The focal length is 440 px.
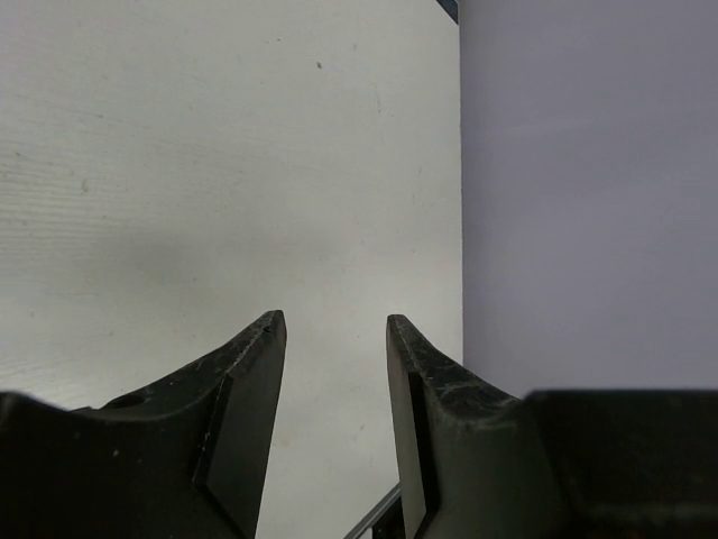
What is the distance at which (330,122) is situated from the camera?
1.396 feet

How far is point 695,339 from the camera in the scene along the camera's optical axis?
0.64 m

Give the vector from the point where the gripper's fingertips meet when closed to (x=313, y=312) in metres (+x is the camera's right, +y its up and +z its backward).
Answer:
(-0.029, -0.020, -0.264)

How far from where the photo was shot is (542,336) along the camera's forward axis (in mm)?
750

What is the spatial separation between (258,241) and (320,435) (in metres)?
0.20

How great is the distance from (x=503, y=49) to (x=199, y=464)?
2.730 feet

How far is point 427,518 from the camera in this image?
0.08 metres

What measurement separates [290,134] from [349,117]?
3.93 inches

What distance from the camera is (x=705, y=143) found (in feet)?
1.99

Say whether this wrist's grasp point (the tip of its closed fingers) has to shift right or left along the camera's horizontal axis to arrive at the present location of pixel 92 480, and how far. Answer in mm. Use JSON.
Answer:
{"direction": "left", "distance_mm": 22}

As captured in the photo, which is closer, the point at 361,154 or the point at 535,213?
the point at 361,154

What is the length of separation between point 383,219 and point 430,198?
0.14 m

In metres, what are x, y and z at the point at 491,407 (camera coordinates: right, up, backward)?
(0.023, -0.022, -0.073)

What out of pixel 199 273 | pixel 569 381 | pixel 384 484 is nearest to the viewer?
pixel 199 273

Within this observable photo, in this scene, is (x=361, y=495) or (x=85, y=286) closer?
(x=85, y=286)

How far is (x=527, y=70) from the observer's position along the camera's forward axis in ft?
2.36

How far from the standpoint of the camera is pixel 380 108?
50.5 cm

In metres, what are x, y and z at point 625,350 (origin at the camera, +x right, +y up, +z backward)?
(0.431, -0.121, -0.685)

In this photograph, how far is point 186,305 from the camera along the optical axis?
29.7 centimetres

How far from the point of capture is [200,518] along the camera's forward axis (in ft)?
0.24

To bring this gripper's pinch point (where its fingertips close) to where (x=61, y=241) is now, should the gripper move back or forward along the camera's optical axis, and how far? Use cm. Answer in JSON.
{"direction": "forward", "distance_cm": 8.1}

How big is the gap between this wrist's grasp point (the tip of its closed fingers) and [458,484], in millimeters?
93

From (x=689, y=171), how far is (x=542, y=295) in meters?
0.27

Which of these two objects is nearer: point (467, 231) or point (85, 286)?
point (85, 286)

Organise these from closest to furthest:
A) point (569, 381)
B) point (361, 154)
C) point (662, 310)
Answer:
point (361, 154) → point (662, 310) → point (569, 381)

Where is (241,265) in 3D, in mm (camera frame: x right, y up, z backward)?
(-83, 6, -337)

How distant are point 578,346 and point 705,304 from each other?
181 mm
